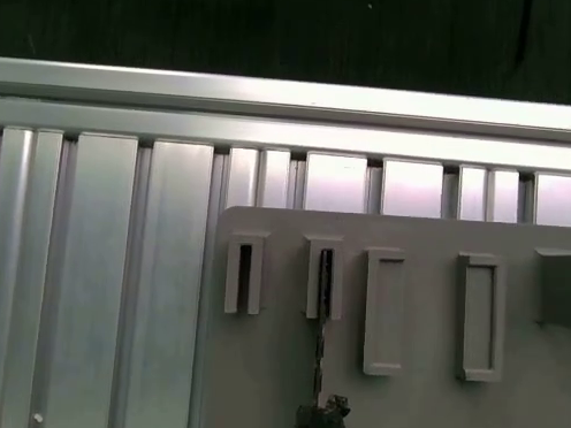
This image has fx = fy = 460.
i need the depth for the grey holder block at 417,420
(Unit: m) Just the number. 0.220
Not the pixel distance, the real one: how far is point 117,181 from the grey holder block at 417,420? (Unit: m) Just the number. 0.190
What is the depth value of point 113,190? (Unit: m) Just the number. 0.230
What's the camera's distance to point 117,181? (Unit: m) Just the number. 0.230
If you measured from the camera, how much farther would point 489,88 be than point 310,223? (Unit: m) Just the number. 0.845
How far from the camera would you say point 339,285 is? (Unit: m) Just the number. 0.201
